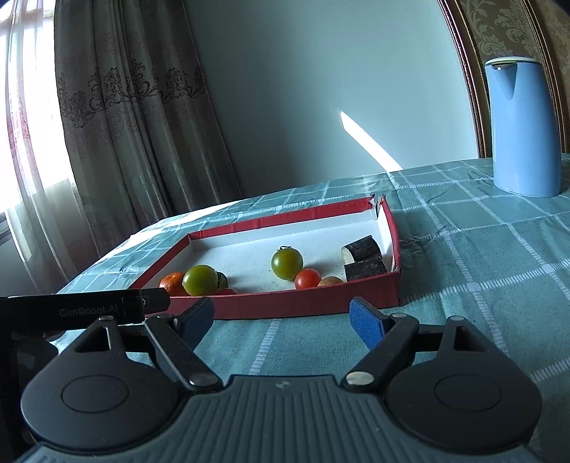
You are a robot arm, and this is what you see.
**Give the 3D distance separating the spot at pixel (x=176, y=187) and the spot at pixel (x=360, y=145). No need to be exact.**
83 cm

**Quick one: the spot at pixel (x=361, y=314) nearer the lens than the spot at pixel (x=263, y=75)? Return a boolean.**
true

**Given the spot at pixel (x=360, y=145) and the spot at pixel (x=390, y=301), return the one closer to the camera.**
the spot at pixel (x=390, y=301)

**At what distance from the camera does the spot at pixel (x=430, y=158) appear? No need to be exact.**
93 cm

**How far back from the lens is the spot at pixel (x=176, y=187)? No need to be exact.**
113 cm

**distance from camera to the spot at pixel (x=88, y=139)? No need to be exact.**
84 cm

